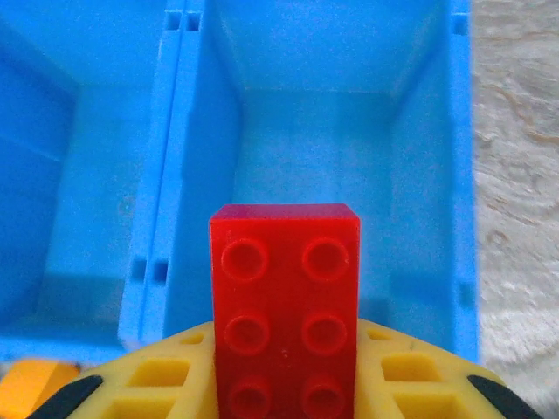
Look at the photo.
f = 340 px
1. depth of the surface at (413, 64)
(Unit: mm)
232 millimetres.
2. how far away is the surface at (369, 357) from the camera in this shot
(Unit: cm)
7.0 centimetres.
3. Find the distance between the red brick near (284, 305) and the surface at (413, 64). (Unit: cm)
22.3 centimetres.
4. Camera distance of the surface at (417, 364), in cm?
6.9 centimetres.
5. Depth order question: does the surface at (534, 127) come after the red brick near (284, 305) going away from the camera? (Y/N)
Y.
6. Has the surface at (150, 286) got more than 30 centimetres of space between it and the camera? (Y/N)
N.
